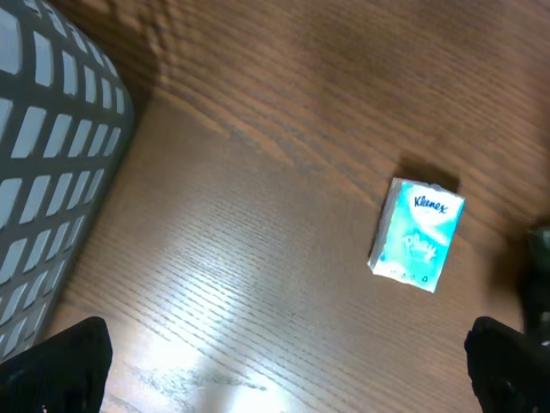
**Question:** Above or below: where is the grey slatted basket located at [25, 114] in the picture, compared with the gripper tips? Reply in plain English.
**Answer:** In the picture, the grey slatted basket located at [25, 114] is above the gripper tips.

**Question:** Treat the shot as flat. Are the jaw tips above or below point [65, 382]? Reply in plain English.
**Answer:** In the shot, the jaw tips are above point [65, 382].

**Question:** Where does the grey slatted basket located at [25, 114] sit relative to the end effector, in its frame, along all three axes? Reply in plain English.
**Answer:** 10.8 centimetres to the left, 3.9 centimetres up and 8.4 centimetres forward in the gripper frame.

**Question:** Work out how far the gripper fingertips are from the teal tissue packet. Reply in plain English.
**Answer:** About 20.8 centimetres.

